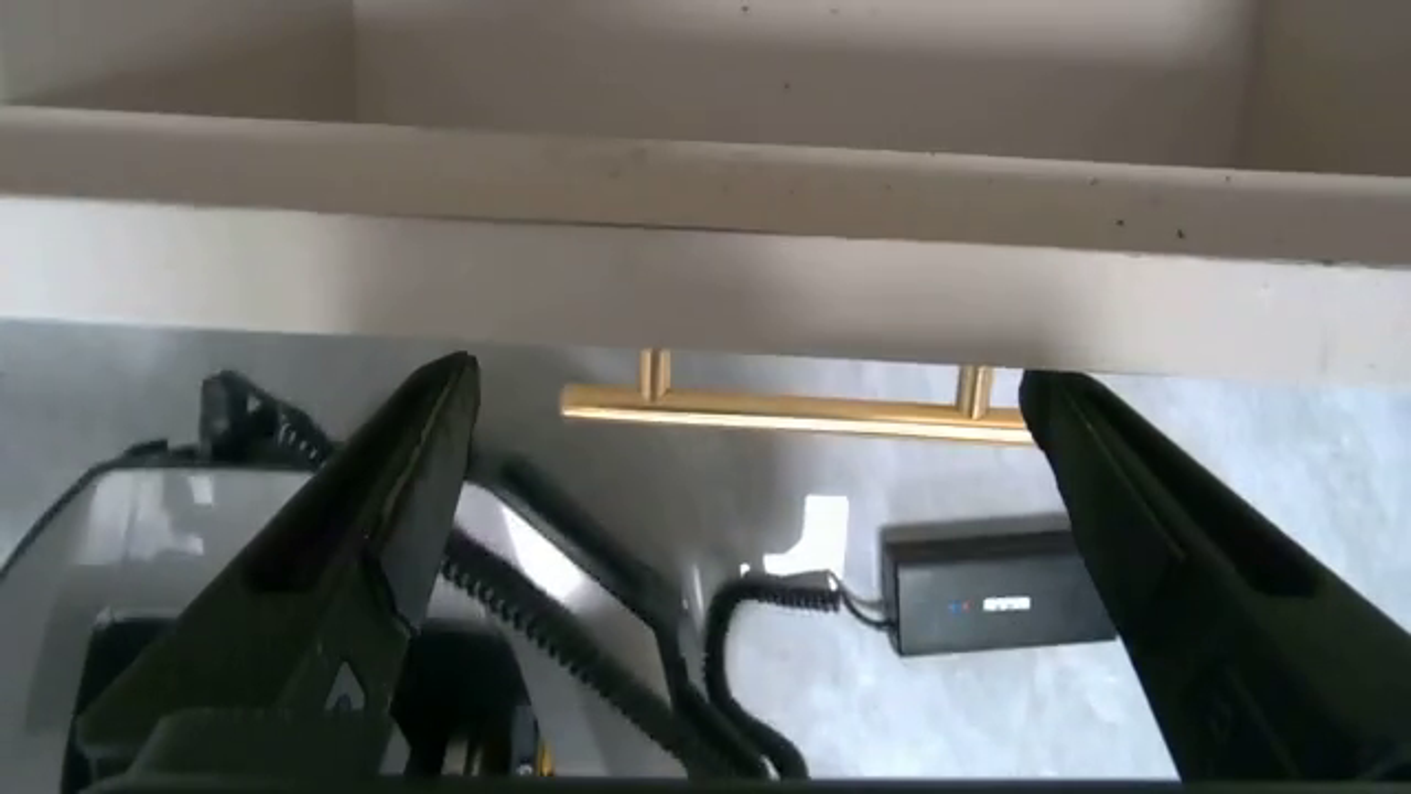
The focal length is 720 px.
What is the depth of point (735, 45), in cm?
27.6
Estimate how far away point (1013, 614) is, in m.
0.71
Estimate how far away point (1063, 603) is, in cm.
70.6
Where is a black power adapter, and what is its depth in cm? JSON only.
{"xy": [986, 583], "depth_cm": 70.4}
